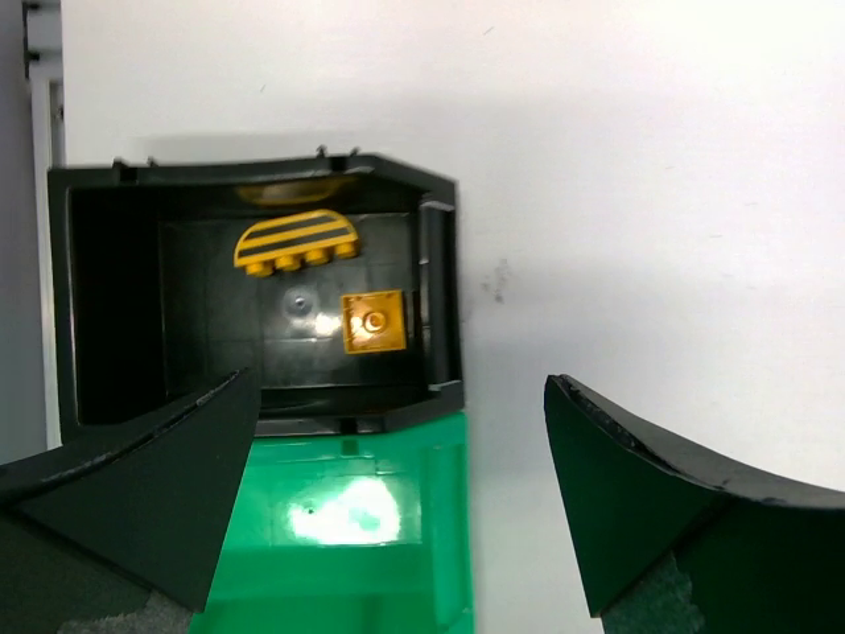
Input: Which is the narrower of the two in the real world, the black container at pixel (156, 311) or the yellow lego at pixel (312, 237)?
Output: yellow lego
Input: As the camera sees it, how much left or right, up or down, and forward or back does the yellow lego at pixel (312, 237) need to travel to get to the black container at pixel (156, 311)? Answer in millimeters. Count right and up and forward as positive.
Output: (-92, -37, 24)
